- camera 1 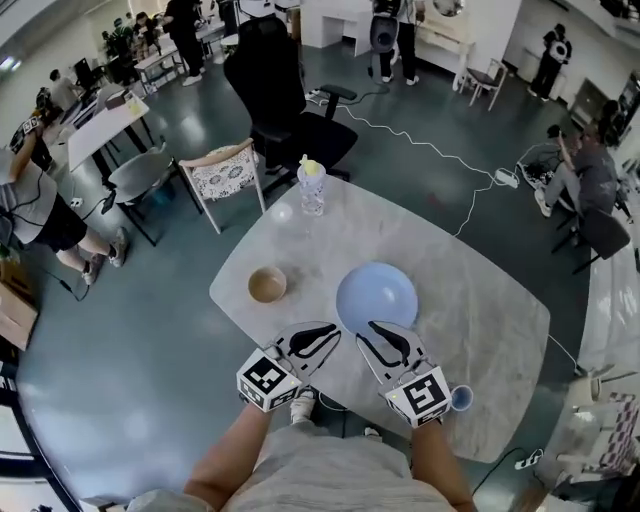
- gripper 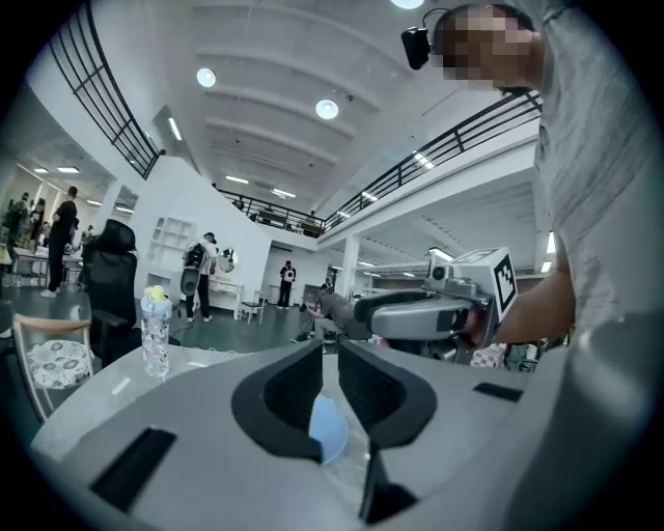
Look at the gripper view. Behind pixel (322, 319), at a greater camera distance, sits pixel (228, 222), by 104 cm.
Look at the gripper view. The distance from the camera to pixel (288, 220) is 594 cm.
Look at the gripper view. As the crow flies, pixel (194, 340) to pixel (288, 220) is 513 cm.
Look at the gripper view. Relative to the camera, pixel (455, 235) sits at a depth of 291 cm.
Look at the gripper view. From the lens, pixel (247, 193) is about 769 cm away.
